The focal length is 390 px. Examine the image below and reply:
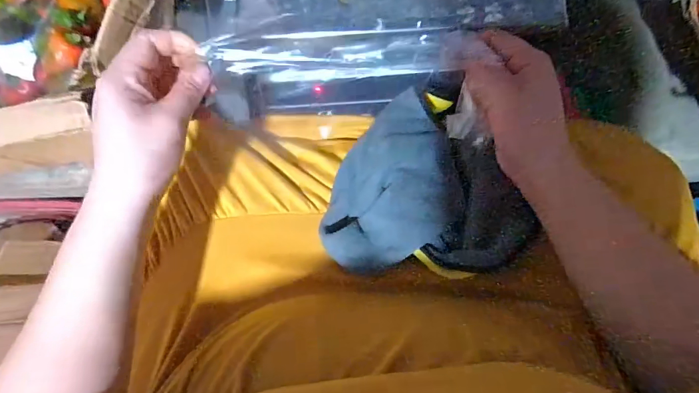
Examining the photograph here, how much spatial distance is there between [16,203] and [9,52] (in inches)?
14.03

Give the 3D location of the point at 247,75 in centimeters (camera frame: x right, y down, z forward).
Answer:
(-11.2, -13.3, 42.6)

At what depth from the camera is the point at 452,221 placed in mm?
341

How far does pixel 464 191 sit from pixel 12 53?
18.36 inches

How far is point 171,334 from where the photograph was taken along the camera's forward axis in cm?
38.1

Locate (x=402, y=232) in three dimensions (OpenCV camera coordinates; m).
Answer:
(0.048, 0.033, 0.357)

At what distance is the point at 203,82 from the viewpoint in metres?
0.290

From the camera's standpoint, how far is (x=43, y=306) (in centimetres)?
25.5

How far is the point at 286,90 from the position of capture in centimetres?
44.1

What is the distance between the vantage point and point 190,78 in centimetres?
28.3

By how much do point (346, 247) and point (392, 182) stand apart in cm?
7.5

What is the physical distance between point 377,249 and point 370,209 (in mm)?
39

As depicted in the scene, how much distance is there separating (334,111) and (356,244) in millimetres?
169

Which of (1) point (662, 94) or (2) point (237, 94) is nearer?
(2) point (237, 94)

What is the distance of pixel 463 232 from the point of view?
1.099 feet

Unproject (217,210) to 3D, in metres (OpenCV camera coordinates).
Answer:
(-0.136, 0.014, 0.402)

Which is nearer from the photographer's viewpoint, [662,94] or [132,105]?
[132,105]

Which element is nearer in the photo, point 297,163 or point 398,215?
point 398,215

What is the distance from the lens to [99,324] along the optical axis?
26.6 cm

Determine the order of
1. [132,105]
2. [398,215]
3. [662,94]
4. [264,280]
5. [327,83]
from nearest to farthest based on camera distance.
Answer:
1. [132,105]
2. [398,215]
3. [264,280]
4. [327,83]
5. [662,94]

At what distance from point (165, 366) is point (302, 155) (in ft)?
0.819

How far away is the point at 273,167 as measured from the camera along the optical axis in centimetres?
41.8

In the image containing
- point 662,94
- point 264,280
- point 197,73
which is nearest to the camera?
point 197,73
